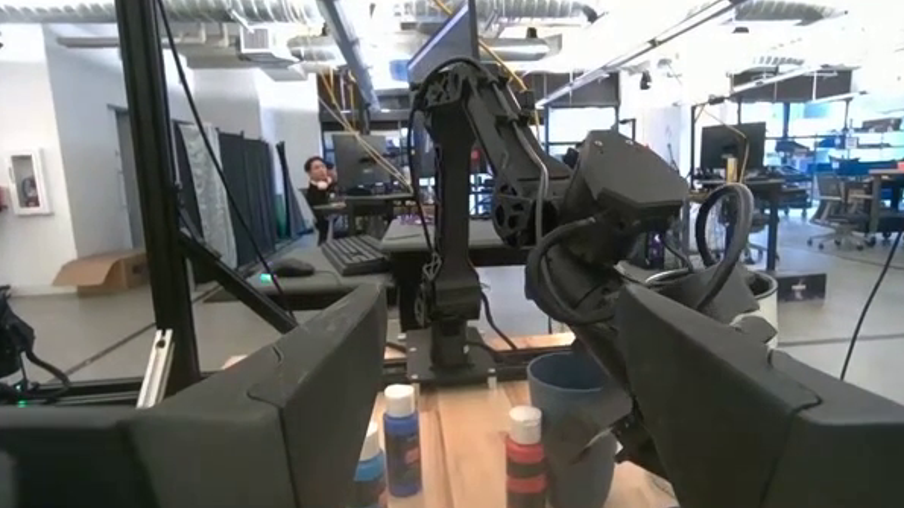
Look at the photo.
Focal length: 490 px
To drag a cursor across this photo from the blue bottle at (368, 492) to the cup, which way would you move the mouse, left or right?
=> Right
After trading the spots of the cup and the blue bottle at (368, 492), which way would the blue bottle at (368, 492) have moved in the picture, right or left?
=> Right
